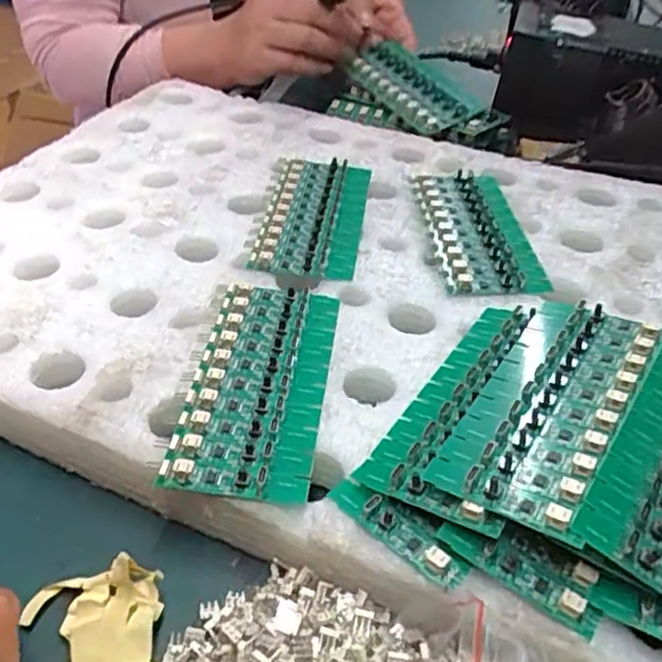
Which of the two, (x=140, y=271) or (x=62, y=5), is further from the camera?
(x=62, y=5)

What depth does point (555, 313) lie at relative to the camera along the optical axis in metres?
0.354

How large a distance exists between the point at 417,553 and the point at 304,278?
0.186m

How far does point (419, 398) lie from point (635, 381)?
0.306 feet

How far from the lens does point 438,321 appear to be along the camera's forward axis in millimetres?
387

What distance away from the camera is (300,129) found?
572 mm

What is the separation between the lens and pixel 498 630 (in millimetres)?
256

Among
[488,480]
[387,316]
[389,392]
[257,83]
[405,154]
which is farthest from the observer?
[257,83]

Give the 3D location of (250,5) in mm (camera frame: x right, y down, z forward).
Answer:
(-74, -296, 640)

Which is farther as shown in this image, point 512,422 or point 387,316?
point 387,316

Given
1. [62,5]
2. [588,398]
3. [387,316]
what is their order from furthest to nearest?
1. [62,5]
2. [387,316]
3. [588,398]

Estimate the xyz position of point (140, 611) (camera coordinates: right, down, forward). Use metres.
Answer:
(-0.073, 0.108, 0.270)

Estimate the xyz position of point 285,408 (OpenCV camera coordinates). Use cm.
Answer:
(-2.1, 3.5, 32.3)

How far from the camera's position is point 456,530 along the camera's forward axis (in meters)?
0.268

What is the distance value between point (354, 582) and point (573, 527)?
0.286 ft

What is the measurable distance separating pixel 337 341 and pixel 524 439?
0.380ft

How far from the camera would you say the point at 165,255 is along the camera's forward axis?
421 millimetres

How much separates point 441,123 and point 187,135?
21.0 centimetres

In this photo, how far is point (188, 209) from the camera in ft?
1.517

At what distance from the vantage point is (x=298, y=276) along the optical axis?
40.8cm

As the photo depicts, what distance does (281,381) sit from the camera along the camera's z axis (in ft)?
1.095

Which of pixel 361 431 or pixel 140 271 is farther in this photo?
pixel 140 271

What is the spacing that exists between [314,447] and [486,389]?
0.264 feet
